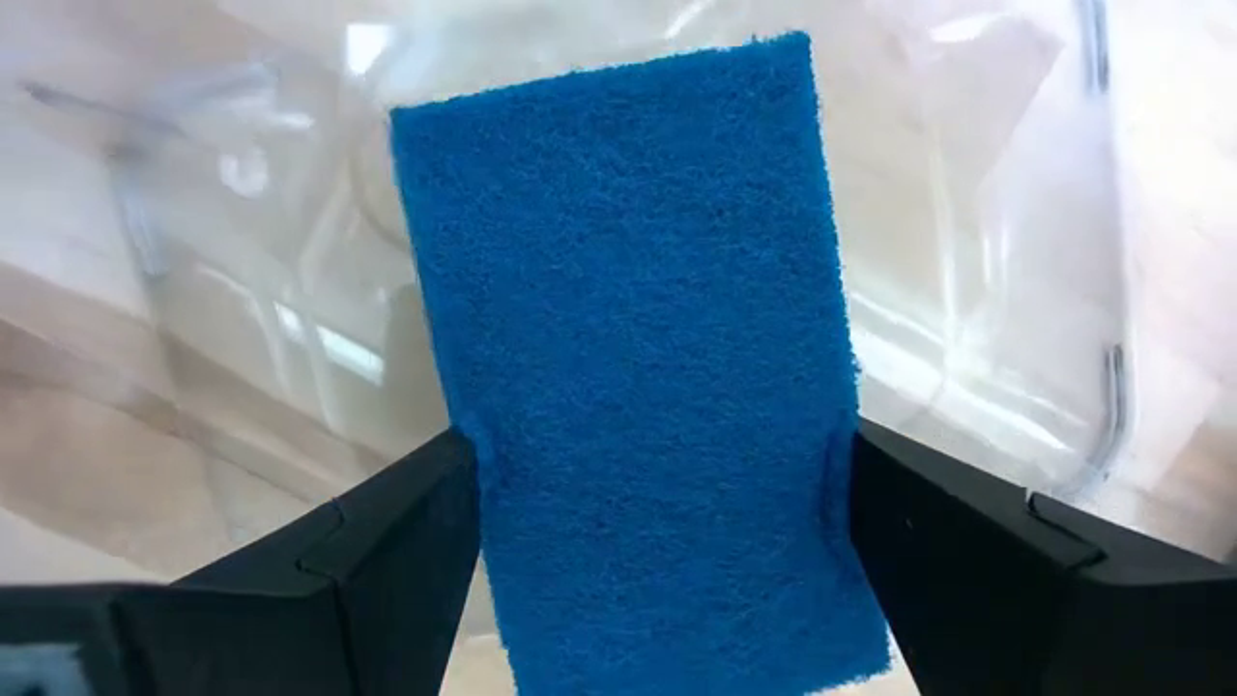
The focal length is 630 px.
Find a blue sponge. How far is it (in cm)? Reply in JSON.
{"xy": [648, 348], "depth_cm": 9.2}
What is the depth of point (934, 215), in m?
0.148
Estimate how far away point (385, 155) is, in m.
0.142
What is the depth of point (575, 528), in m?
0.095
